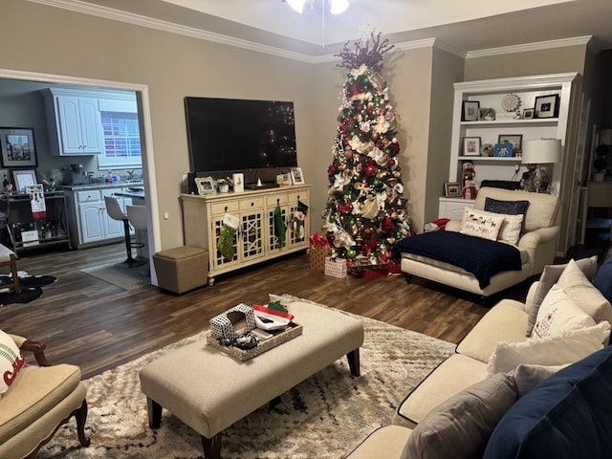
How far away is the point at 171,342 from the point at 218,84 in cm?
305

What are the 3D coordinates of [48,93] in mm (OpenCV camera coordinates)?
(-3816, -2018, 6453)

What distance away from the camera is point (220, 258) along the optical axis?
15.7ft

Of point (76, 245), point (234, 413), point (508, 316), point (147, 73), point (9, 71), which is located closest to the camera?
point (234, 413)

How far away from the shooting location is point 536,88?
17.7ft

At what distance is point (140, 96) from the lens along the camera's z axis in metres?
4.38

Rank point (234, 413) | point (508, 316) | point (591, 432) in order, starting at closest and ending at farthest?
1. point (591, 432)
2. point (234, 413)
3. point (508, 316)

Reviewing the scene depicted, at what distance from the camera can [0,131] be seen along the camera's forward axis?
621cm

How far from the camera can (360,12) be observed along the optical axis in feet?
16.4

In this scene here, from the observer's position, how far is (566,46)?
523 cm

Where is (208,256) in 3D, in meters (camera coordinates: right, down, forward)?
(-1.04, 0.29, 4.66)

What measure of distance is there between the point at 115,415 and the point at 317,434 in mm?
1187

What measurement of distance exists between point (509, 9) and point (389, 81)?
1.72 metres

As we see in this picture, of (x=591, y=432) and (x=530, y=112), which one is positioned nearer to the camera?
(x=591, y=432)

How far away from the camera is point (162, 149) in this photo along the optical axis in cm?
458

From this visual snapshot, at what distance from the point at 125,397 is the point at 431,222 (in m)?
4.17

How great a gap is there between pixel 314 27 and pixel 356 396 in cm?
444

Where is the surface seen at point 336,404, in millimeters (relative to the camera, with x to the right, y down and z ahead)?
(182, 1053, 2629)

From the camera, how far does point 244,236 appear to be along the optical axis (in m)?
5.02

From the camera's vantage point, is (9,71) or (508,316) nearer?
(508,316)

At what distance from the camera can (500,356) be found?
160 centimetres

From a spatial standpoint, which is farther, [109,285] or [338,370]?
[109,285]

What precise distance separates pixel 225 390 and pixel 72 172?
20.4 feet
